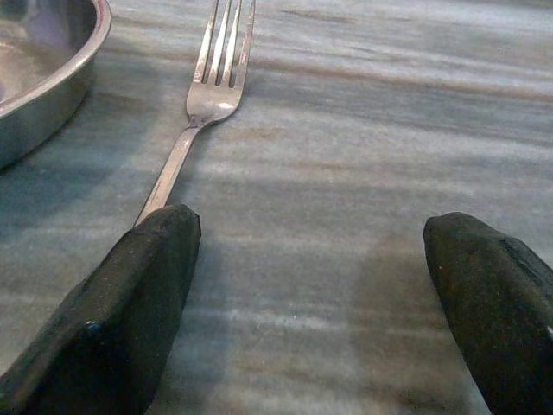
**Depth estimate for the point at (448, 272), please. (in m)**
0.08 metres.

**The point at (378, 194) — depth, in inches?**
Around 5 inches.

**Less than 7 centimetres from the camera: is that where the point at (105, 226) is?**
no

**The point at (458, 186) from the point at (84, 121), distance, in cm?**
Estimated: 14 centimetres.

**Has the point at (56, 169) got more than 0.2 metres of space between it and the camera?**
no

